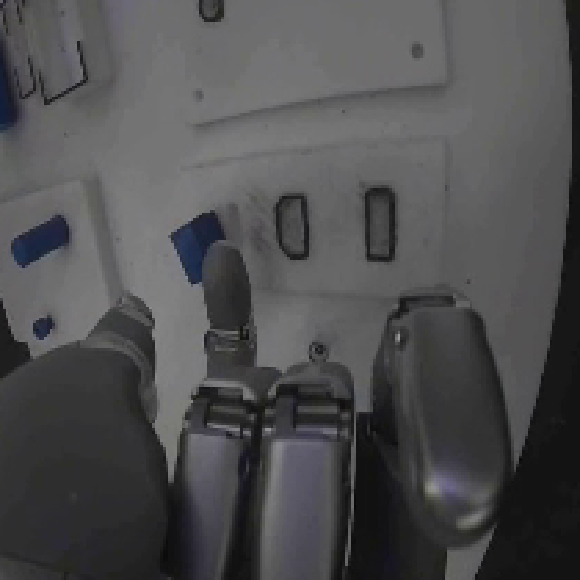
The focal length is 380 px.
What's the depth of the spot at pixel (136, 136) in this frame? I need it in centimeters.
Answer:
around 18.5 cm
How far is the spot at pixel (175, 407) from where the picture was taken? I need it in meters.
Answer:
around 0.246 m
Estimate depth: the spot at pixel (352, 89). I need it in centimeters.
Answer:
around 13.9 cm
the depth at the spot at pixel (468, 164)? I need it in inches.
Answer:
around 5.6 in
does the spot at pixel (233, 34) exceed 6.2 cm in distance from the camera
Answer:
yes
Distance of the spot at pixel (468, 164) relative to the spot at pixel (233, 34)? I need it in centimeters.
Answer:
around 9.9 cm
